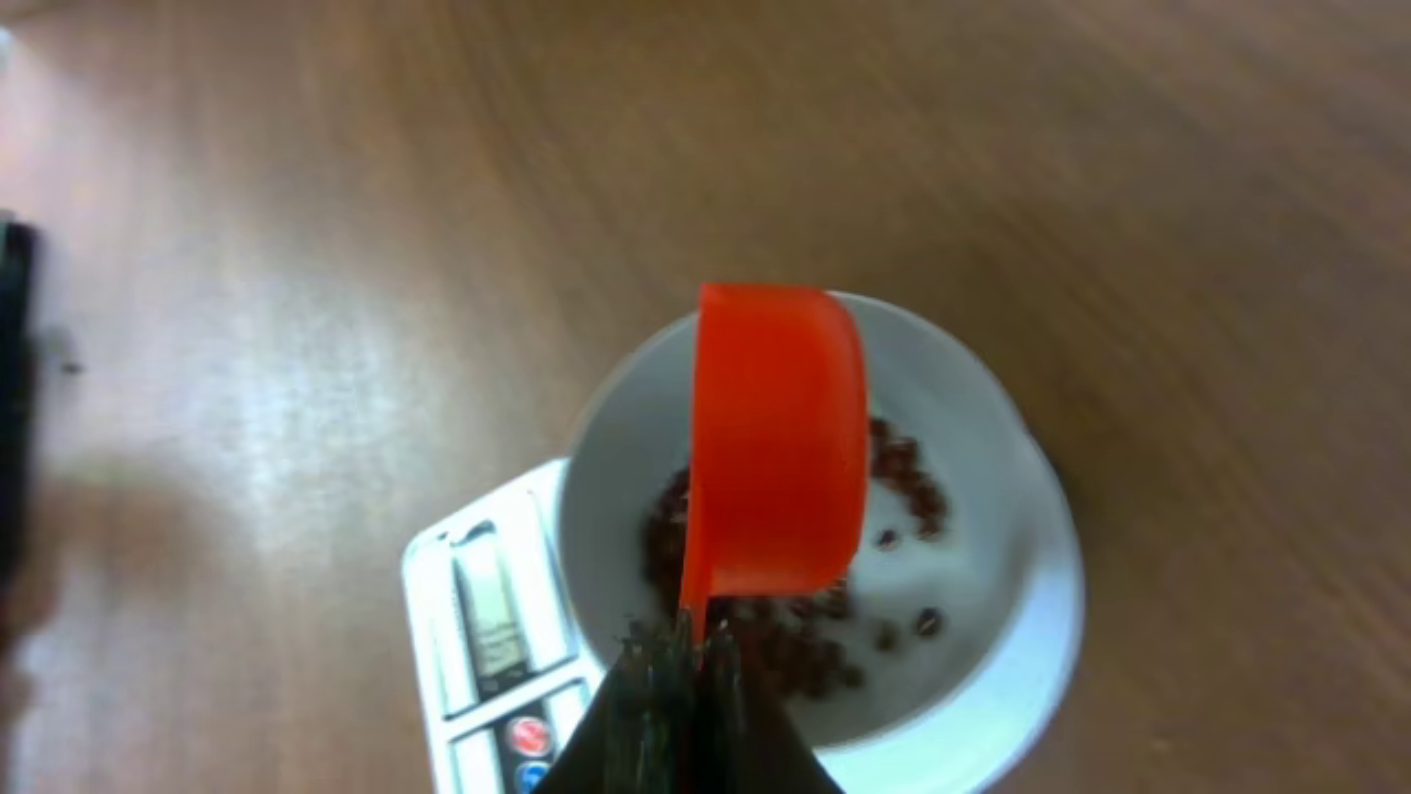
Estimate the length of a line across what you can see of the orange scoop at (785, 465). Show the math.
True size ≈ 2.5 cm
Opposite edges: (693, 460), (865, 471)
Size in the image = √((865 − 693)² + (471 − 460)²) = 172 px
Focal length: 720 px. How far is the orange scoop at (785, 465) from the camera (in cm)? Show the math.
Distance from the camera = focal length × true size / size in the image = 720 × 2.5 / 172 = 10.5 cm
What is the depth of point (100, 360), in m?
0.414
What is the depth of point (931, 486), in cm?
20.8
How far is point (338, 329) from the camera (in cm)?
37.2
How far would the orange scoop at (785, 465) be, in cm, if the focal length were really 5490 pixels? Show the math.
Distance from the camera = focal length × true size / size in the image = 5490 × 2.5 / 172 = 79.8 cm
